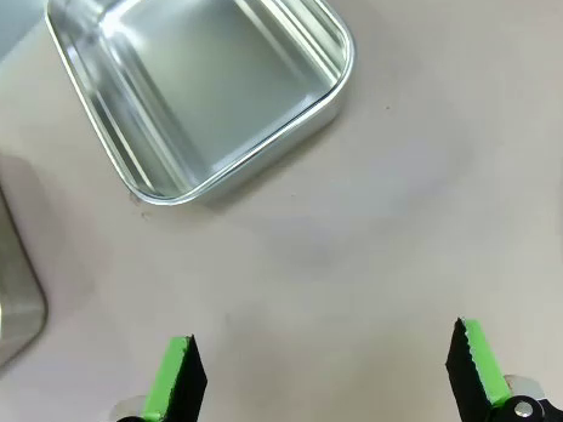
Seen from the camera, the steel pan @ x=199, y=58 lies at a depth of 10.3 inches.
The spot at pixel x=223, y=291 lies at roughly 9.7 inches from the camera.
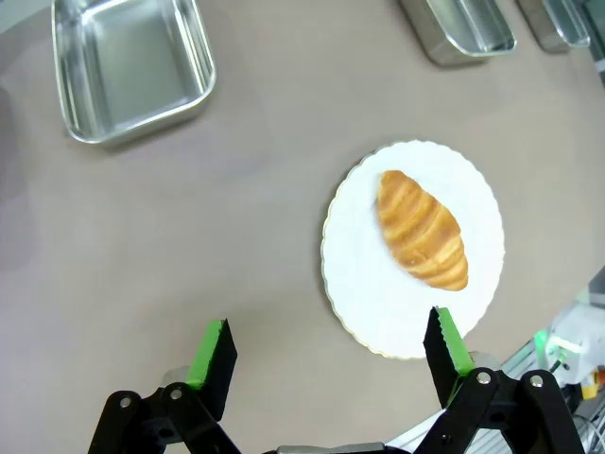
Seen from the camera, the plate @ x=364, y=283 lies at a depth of 12.5 inches.
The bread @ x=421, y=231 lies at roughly 11.7 inches from the camera.
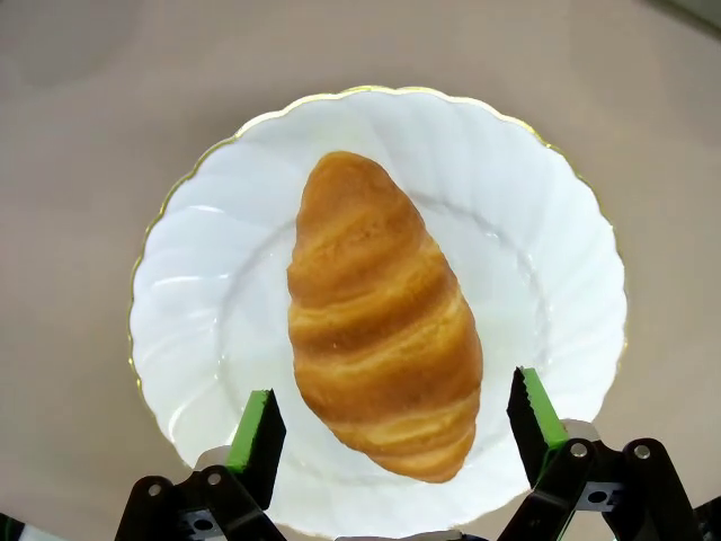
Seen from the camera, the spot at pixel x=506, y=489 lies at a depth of 7.7 inches.
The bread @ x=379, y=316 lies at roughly 4.9 inches from the camera.
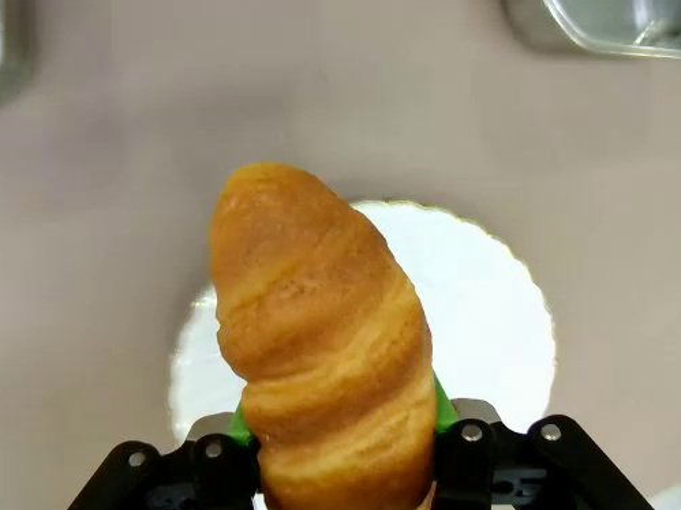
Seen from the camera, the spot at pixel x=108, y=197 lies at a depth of 9.0 inches.
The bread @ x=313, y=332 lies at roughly 3.9 inches from the camera.
